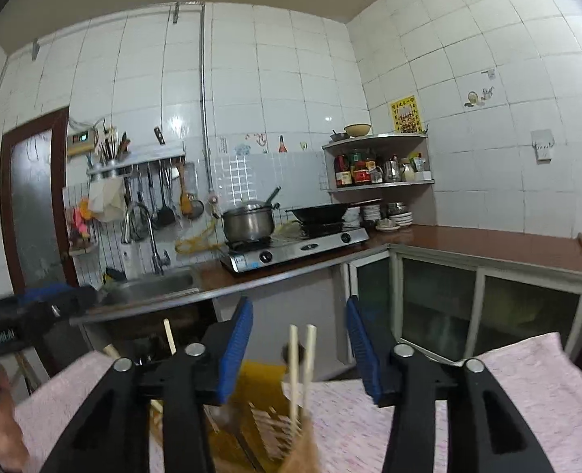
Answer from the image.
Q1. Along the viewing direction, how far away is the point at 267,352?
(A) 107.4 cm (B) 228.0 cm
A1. (A) 107.4 cm

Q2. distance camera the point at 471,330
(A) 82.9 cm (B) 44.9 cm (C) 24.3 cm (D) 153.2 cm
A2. (A) 82.9 cm

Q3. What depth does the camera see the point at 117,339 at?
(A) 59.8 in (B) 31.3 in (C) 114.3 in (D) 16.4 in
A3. (B) 31.3 in

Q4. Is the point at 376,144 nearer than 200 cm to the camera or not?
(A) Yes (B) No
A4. (A) Yes

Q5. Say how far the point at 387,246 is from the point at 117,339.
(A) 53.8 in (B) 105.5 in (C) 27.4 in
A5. (A) 53.8 in

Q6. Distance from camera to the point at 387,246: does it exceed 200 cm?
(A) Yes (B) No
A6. (B) No

